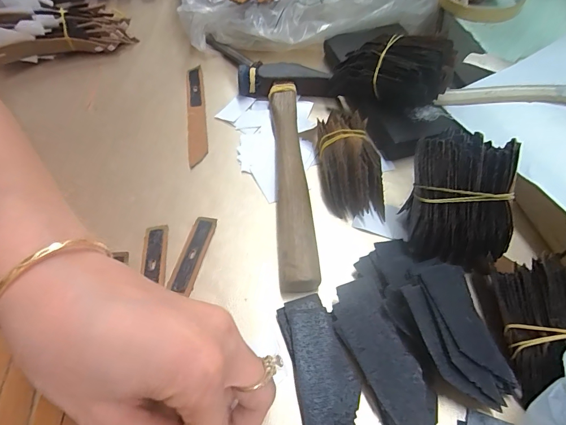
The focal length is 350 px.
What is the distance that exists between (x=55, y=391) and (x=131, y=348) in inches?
1.30

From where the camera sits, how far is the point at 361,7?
335mm

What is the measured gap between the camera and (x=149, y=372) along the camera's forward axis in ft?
0.432

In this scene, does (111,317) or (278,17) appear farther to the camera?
(278,17)

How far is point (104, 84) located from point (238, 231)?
220 mm

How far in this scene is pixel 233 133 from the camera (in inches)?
12.16

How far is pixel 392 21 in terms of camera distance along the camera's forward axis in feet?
1.118

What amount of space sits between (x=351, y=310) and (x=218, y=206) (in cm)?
12.4

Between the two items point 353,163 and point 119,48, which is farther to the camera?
point 119,48

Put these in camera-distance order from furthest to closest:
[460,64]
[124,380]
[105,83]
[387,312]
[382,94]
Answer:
[105,83] → [460,64] → [382,94] → [387,312] → [124,380]

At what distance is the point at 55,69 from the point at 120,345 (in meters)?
0.349

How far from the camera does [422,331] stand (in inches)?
7.39

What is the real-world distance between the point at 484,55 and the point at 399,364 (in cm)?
26.9

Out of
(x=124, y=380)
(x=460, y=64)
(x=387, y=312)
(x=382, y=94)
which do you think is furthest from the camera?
(x=460, y=64)

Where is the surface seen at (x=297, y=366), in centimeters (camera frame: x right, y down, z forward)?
(0.8, 8.5, 19.5)

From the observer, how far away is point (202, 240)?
0.249 metres

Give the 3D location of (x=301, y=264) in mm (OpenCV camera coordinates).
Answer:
(12, 32, 218)

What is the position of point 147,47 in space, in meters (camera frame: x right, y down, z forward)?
(-0.150, -0.182, 0.389)

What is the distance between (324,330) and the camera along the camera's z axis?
8.05 inches

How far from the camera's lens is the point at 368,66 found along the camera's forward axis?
0.271m

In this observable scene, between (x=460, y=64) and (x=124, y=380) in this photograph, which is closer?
(x=124, y=380)

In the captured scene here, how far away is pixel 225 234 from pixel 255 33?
206mm

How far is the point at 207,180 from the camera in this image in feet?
0.932
